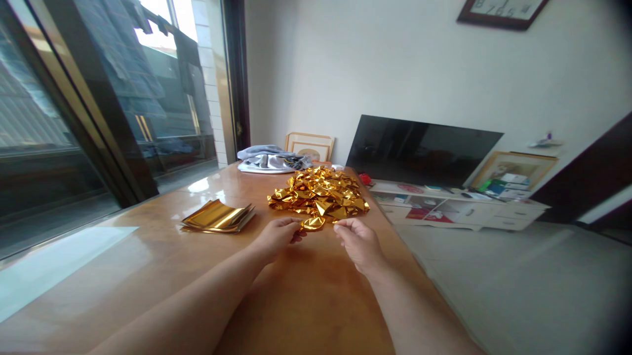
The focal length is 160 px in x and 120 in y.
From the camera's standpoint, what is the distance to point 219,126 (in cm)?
134.6

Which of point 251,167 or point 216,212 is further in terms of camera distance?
point 251,167

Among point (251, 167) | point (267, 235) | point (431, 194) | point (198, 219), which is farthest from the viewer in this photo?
point (431, 194)

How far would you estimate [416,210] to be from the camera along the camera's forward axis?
74.44 inches

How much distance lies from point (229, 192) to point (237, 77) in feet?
4.332

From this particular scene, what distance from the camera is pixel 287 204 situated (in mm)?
546

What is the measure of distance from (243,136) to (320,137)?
727 millimetres

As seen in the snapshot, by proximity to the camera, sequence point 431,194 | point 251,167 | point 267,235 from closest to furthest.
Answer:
point 267,235 → point 251,167 → point 431,194

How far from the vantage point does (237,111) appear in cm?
122.5

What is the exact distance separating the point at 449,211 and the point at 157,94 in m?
3.381

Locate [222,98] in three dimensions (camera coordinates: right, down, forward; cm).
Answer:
(-69.4, -81.8, 115.8)

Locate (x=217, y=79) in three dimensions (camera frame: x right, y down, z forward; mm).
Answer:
(-701, -962, 1112)

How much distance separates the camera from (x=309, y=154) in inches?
66.25

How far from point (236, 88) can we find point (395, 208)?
1890 mm

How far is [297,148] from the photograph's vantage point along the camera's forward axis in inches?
64.36

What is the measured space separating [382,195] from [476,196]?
3.231 ft

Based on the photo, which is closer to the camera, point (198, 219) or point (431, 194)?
point (198, 219)

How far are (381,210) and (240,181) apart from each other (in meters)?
1.385

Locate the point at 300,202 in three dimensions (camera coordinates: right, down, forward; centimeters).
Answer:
(-5.7, 9.3, 52.8)

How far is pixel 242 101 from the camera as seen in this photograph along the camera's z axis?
4.002 ft

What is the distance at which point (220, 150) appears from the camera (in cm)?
147.2

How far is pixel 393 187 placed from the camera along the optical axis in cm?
162.0

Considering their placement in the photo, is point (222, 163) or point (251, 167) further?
point (222, 163)
